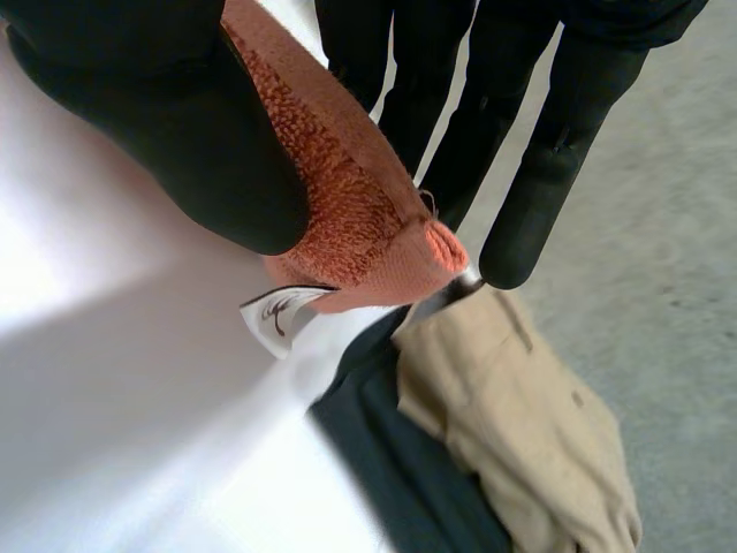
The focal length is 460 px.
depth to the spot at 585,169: 59.7 centimeters
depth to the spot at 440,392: 27.7 centimeters
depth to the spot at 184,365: 25.8 centimeters
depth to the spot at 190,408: 25.1 centimeters
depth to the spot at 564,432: 27.1 centimeters
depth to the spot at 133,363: 23.9 centimeters
